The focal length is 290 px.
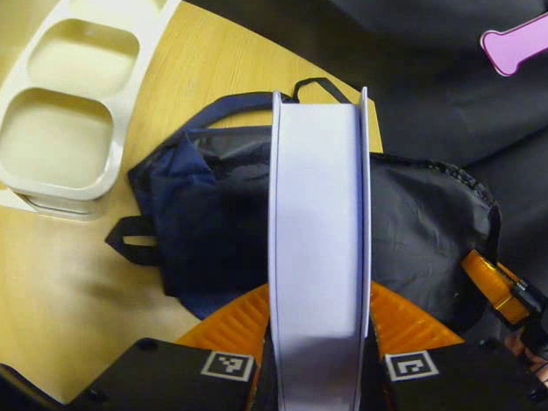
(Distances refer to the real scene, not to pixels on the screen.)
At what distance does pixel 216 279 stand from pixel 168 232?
0.076 metres

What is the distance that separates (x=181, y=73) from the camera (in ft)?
1.196

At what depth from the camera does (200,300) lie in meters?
0.294

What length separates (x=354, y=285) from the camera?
0.105 m

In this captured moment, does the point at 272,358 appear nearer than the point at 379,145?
Yes

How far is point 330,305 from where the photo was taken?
0.105 meters

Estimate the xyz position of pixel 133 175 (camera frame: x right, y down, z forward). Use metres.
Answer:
(-0.169, -0.034, 0.301)

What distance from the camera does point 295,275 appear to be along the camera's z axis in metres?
0.108

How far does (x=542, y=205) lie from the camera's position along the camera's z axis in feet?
1.710

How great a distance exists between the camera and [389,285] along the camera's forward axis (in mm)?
259

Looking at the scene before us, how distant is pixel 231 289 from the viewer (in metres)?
0.296

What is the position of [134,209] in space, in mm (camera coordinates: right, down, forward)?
(-169, 10, 307)

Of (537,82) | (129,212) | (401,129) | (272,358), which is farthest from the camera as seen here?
(401,129)

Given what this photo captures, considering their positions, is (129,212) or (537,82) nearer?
(129,212)

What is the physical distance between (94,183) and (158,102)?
226mm

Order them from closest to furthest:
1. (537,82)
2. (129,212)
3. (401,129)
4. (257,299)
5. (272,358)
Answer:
(272,358) → (257,299) → (129,212) → (537,82) → (401,129)

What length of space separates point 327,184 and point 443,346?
0.082 metres

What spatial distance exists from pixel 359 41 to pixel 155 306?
614 millimetres

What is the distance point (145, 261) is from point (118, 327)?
0.104 metres

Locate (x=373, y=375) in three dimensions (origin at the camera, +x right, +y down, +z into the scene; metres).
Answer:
(0.029, 0.065, 0.071)

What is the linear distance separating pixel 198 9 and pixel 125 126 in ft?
1.311

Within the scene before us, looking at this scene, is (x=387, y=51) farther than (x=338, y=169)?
Yes

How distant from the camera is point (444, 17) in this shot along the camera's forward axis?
31.9cm
